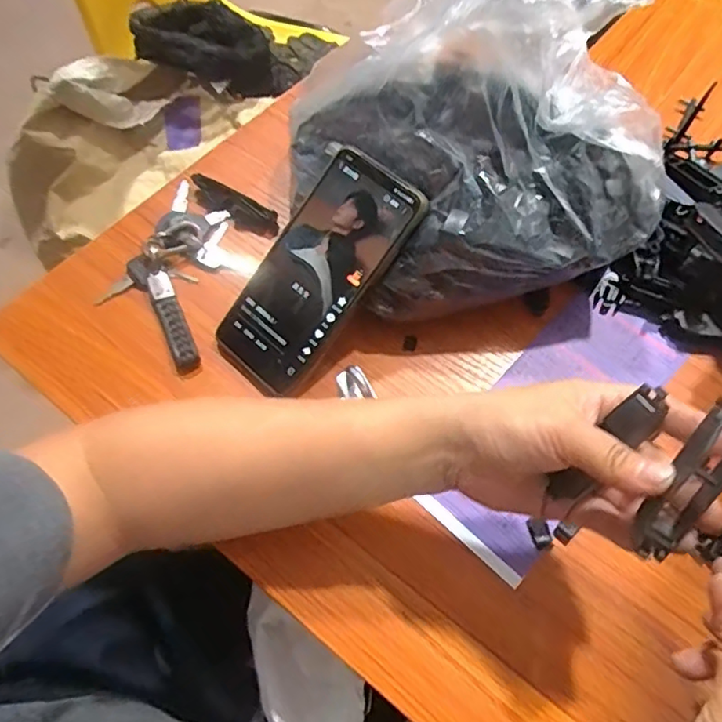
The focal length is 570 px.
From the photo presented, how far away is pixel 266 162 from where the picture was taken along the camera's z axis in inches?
20.41

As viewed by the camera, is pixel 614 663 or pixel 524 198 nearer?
pixel 614 663

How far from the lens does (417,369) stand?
0.417 meters

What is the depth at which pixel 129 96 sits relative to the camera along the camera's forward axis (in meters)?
0.824

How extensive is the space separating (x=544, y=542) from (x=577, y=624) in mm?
50

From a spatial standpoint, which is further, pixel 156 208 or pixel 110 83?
pixel 110 83

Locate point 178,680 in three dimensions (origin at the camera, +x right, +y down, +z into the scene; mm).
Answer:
(-143, 254, 464)

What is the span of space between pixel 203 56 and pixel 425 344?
65.4 cm

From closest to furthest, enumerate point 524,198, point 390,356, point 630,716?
1. point 630,716
2. point 524,198
3. point 390,356

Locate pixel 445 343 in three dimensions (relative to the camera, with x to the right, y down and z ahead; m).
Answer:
(0.066, -0.013, 0.427)

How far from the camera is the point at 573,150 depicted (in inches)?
14.47

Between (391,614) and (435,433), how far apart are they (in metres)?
0.128

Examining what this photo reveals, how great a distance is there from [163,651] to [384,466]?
0.999ft

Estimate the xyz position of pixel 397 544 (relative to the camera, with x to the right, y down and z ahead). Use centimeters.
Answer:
(2.4, 11.6, 35.9)

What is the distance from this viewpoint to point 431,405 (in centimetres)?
28.9

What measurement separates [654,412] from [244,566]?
0.812 feet

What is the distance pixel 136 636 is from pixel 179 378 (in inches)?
8.75

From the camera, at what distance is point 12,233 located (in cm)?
123.3

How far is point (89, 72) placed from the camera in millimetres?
730

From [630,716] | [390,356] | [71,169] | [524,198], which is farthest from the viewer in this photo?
[71,169]

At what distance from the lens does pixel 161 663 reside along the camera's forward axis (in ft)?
1.532

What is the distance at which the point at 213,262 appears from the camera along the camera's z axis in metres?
0.461
